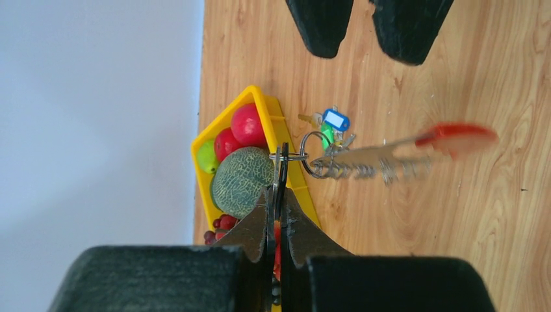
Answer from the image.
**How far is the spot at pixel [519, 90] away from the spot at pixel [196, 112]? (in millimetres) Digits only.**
650

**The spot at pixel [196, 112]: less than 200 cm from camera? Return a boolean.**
true

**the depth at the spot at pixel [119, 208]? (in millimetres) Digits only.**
645

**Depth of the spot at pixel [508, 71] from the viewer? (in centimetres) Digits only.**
27.4

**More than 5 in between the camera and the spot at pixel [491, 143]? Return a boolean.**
true

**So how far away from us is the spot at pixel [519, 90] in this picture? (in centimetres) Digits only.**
26.9

